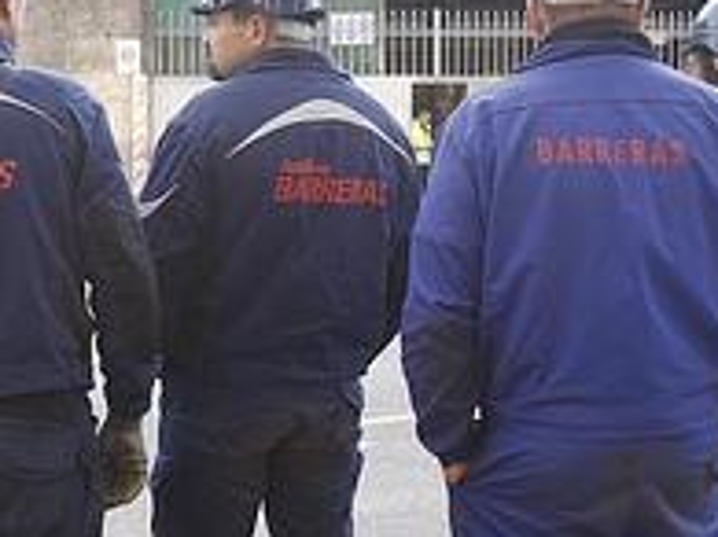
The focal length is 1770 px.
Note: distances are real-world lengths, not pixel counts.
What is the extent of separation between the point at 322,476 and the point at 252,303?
424 millimetres

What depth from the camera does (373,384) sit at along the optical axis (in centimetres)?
1069

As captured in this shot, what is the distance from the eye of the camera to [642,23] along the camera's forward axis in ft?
12.0

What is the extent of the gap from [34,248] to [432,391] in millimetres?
810

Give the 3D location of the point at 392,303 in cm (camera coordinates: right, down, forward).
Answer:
(7, 8, 420)

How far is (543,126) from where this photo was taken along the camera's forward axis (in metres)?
3.44

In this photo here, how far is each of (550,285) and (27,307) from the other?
986 millimetres

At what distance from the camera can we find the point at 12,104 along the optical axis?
134 inches

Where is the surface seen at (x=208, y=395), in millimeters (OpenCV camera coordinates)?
(-338, 284, 3952)

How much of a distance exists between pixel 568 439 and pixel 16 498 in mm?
1037

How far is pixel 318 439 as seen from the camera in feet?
13.0

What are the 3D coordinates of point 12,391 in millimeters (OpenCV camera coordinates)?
(-656, 234, 3317)

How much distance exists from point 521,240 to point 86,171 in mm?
847

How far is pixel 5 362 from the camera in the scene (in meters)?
3.32

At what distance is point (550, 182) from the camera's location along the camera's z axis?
3.41 metres

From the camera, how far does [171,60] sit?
2432cm

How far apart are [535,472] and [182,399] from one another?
0.96 meters

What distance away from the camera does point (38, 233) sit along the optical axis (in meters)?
3.38
